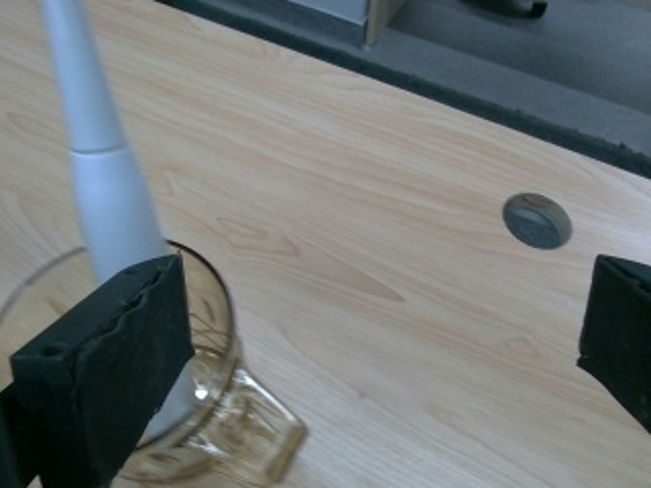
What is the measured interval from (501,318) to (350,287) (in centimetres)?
9.3

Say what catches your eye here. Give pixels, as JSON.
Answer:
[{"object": "mug", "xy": [222, 405]}, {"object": "grey round cable port", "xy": [536, 220]}]

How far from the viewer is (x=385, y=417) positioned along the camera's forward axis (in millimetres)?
231

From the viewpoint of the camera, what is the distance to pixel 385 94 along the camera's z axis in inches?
14.63

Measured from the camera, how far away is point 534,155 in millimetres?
339

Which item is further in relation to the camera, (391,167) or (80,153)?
(391,167)

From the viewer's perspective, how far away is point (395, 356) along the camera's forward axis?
0.816 feet

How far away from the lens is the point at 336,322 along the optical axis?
0.851ft

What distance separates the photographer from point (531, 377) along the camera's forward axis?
0.802ft

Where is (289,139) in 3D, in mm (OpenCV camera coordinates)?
(-26, -80, 339)

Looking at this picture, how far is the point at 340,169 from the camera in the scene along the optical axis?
0.324 metres

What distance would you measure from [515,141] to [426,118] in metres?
0.074

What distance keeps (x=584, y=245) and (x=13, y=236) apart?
374 millimetres

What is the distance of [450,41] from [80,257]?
58.65 inches

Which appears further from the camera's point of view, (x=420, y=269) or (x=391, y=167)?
(x=391, y=167)

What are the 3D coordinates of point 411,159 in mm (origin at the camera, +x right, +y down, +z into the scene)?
(66, -64, 333)

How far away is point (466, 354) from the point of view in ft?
0.821

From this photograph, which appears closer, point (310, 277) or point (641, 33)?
point (310, 277)
